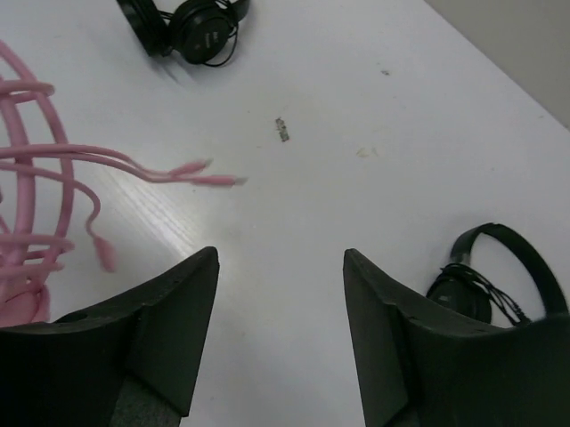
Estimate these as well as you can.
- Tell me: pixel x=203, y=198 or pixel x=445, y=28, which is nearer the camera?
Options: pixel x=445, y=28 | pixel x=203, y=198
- pixel x=203, y=198
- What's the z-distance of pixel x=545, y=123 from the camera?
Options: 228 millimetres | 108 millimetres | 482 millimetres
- 482 millimetres
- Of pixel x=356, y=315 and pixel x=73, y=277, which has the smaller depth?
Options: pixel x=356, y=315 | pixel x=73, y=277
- pixel x=356, y=315
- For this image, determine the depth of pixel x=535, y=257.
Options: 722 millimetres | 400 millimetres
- 400 millimetres
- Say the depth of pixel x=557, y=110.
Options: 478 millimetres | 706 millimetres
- 478 millimetres
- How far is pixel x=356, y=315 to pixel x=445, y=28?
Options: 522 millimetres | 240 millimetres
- 522 millimetres
